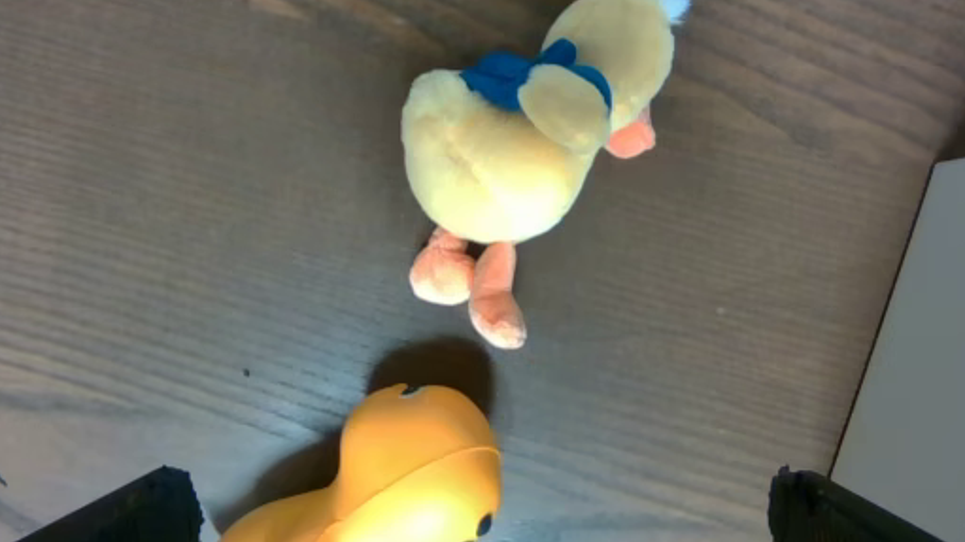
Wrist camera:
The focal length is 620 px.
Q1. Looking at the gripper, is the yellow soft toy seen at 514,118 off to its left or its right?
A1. right

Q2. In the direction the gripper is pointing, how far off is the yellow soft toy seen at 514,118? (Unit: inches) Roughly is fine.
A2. approximately 6 in

